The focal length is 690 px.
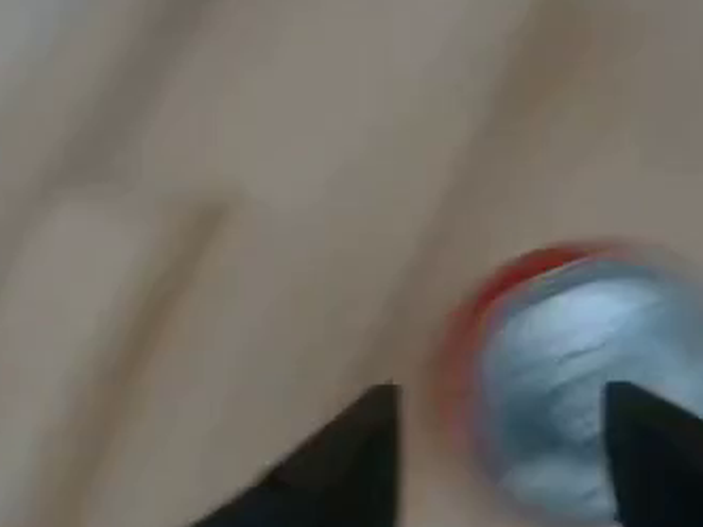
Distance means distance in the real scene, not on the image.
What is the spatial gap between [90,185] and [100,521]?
0.13 meters

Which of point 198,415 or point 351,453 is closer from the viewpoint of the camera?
point 351,453

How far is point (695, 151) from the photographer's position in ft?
0.83

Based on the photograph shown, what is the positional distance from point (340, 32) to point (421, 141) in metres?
0.05

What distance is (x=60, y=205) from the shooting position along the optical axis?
0.908 feet

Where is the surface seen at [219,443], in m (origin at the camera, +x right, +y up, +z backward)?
(-0.048, -0.067, -0.258)

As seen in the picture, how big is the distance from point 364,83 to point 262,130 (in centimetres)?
4.3

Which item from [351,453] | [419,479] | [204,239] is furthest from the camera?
[204,239]

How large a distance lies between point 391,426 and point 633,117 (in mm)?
210

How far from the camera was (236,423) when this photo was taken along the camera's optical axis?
259mm

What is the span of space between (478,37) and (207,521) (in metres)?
0.24

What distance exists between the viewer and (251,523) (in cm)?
6.4

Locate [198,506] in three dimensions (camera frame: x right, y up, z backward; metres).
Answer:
(-0.056, -0.090, -0.256)

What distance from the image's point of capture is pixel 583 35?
0.864ft

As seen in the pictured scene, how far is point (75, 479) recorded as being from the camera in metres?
0.26

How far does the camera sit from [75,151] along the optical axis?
27.9 centimetres

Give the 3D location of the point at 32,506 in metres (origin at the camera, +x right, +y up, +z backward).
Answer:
(-0.117, -0.090, -0.263)

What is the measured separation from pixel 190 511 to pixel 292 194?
12.3cm

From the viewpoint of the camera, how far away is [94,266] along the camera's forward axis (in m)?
0.27

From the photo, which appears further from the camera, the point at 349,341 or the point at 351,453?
the point at 349,341

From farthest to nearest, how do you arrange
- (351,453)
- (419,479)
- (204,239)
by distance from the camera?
(204,239) > (419,479) > (351,453)

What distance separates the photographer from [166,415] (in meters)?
0.26

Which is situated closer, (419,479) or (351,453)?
(351,453)
